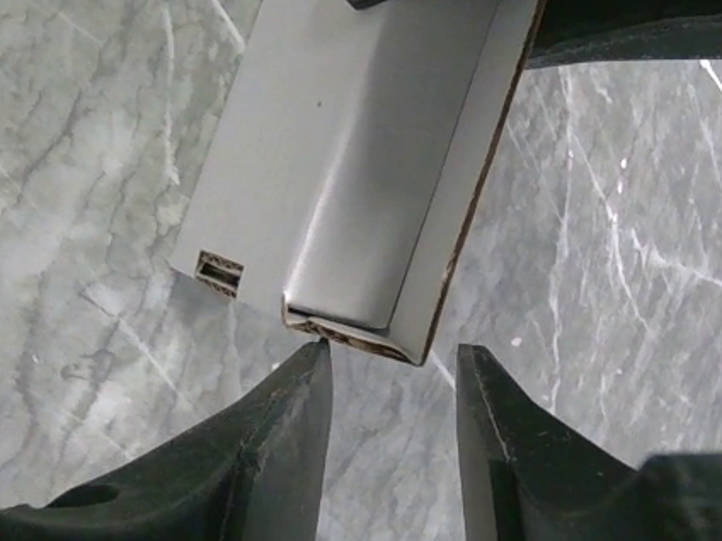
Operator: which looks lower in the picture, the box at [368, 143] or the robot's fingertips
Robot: the robot's fingertips
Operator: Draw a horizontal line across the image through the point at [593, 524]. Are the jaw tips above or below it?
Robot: above
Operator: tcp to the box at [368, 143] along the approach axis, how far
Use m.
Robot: 0.030
